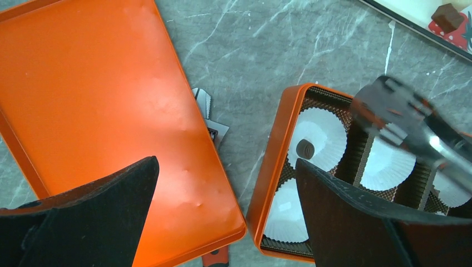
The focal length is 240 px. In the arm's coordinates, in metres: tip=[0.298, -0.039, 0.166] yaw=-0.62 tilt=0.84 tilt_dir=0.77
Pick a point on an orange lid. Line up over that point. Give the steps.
Orange lid: pixel (100, 111)
Spot straight below the gripper: (207, 142)
Error right in the image ~ -0.122 m
Error up in the image ~ 0.036 m
Image right, in the arm's axes = (cos(yaw), sin(yaw)) = (cos(-0.62), sin(-0.62)) = (0.814, -0.581)
Image up, in the arm's axes = (-sin(yaw), cos(yaw)) = (0.581, 0.814)
Move = error right * image right + error up * image up = -0.122 * (0.814, -0.581) + 0.036 * (0.581, 0.814) = (-0.078, 0.100) m
Target = tip + move = (0.298, -0.039) + (-0.078, 0.100) = (0.220, 0.061) m
Distance to move = sqrt((-0.078)**2 + 0.100**2) = 0.127 m
Lined up to begin with (within 0.02 m)? 0.127 >= 0.02, so no
